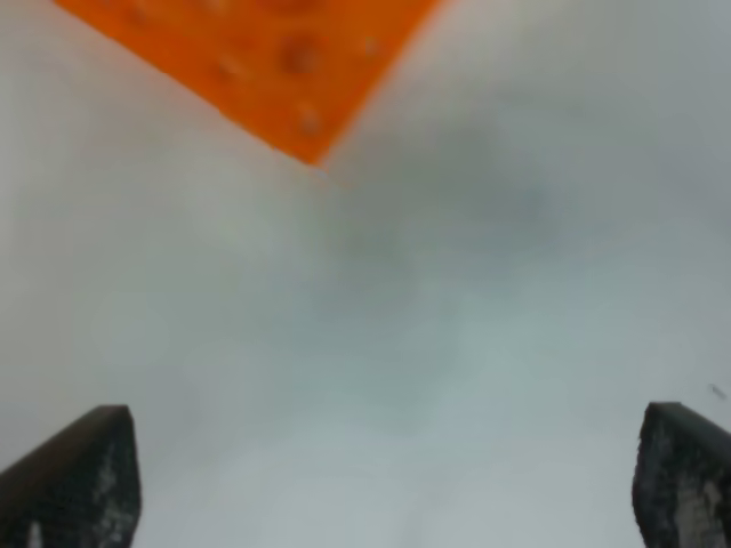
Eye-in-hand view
[request] How far off is point (54, 356) from whoever took this picture, in centimetres? Format: JSON
[reply] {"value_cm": 23.0}
[request] How far apart, point to point, are point (35, 408) and point (54, 356), in centimetres? Format: JSON
[reply] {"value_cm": 1.7}
[request] please estimate depth for point (376, 167)
(Unit: centimetres) Format: JSON
[reply] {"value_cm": 24.9}
